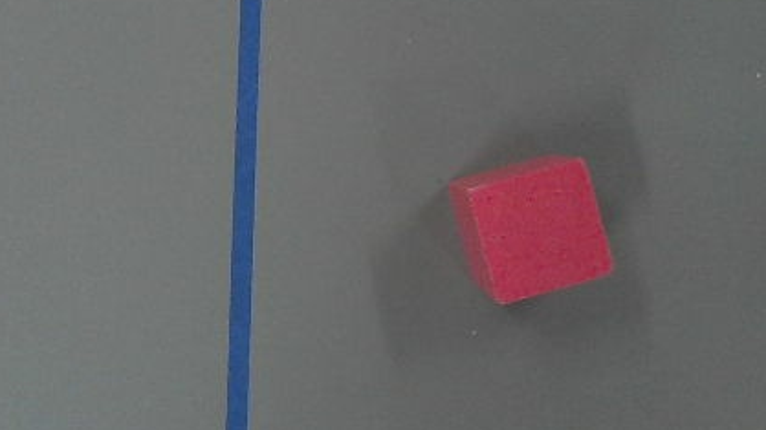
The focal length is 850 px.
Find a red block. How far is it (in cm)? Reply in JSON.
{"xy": [528, 216], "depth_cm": 35.1}
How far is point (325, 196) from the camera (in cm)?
40.1
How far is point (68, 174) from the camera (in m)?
0.401
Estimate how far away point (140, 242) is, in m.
0.400
